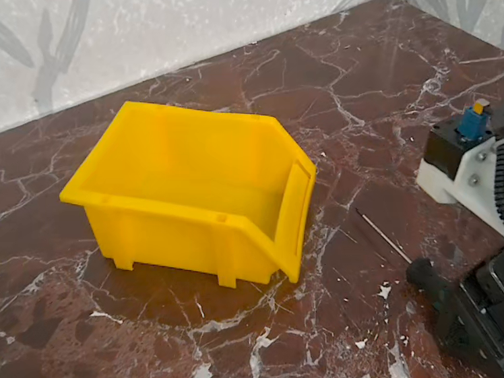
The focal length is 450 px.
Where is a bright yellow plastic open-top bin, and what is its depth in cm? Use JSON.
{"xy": [192, 185], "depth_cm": 44.8}
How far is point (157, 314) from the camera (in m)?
0.35
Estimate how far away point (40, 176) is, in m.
0.46
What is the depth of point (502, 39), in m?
0.71
